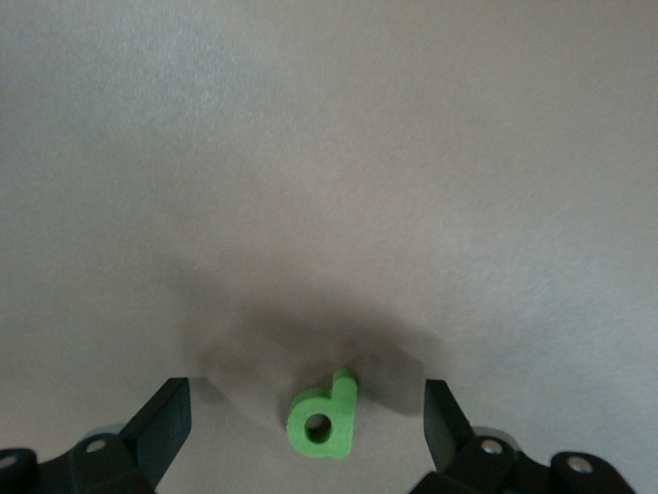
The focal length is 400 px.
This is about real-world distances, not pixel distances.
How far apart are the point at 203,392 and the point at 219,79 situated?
0.376 ft

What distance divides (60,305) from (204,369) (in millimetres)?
59

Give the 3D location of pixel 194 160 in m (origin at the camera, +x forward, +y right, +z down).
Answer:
(0.141, -0.049, -0.032)

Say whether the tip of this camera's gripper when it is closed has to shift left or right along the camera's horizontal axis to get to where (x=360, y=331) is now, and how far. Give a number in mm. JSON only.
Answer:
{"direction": "right", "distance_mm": 21}

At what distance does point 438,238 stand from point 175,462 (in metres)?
0.134

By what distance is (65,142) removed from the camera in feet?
0.459

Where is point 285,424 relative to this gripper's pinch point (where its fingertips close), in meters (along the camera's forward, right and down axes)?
(-0.011, -0.008, 0.005)

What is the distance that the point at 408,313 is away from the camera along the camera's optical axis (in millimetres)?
148

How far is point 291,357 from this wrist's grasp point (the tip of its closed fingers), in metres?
0.027

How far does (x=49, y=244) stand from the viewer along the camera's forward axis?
14.5 cm

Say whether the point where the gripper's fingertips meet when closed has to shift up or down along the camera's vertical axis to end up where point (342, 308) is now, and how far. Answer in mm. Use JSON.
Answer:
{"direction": "up", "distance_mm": 41}

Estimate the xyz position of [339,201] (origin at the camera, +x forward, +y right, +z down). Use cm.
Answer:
(14.2, 0.3, -1.8)

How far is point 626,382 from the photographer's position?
0.151 m

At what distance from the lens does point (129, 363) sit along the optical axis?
0.493 feet

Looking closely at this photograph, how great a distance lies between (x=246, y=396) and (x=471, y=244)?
0.334 feet

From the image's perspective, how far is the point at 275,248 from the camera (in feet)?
0.474

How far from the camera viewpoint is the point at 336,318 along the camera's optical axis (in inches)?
5.82

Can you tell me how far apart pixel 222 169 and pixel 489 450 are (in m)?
0.120

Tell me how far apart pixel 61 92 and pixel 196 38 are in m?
0.051

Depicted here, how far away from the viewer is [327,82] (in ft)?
0.449

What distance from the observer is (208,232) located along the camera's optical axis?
144 millimetres

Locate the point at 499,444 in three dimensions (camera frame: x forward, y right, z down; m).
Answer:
(0.104, 0.044, 0.051)
